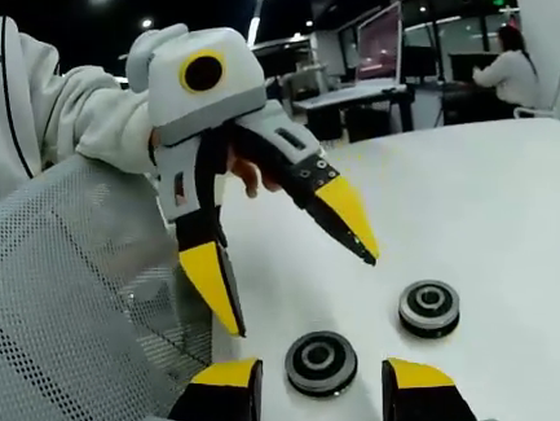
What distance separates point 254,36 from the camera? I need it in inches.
Around 168.9 inches.
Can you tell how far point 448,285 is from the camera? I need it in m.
Around 0.155 meters.
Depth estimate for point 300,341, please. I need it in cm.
Around 15.4 centimeters.
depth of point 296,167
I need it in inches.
Around 5.9 inches.
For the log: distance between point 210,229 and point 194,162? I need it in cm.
Around 4.7 centimeters.
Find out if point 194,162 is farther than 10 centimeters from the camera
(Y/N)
Y.
